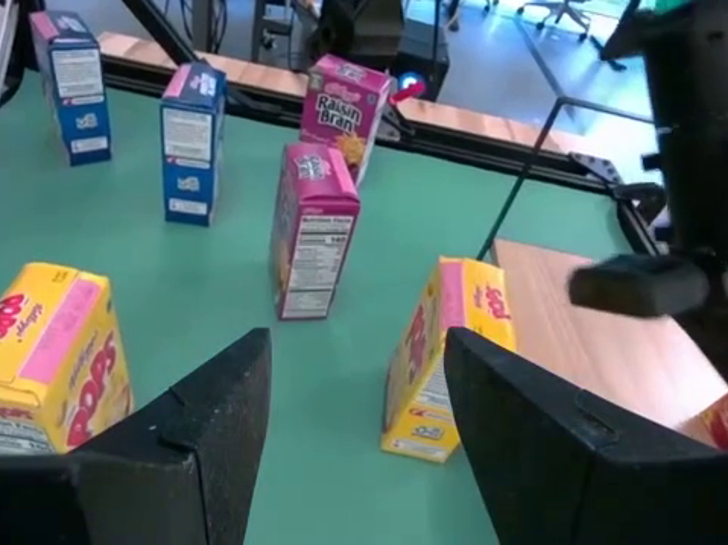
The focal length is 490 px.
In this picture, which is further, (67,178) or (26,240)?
(67,178)

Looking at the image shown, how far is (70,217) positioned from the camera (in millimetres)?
421

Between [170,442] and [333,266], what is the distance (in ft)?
0.99

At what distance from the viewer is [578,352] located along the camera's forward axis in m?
0.38

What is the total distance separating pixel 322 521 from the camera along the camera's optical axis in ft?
0.96

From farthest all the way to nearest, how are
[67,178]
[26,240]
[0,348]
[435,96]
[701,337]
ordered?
[435,96]
[67,178]
[26,240]
[701,337]
[0,348]

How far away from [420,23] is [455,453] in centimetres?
227.2

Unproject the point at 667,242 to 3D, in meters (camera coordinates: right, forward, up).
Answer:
(0.172, 0.292, 0.017)

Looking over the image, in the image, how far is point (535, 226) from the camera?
1.887 feet

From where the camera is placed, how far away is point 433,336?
274 millimetres

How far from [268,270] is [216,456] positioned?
371mm

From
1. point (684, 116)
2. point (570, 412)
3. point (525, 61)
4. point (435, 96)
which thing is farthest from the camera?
point (525, 61)

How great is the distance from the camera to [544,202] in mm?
620

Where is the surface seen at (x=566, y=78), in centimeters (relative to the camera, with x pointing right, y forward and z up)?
(135.7, 342.1, 131.2)

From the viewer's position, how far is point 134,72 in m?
0.63

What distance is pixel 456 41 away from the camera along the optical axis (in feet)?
11.99

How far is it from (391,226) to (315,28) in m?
0.24

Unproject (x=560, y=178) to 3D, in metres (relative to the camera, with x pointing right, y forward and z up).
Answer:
(0.252, 0.657, 0.122)

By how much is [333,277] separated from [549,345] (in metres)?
0.17

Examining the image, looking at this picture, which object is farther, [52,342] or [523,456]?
[52,342]

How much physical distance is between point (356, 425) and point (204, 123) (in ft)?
0.84

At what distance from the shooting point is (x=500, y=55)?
143.24 inches

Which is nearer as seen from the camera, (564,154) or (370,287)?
(370,287)
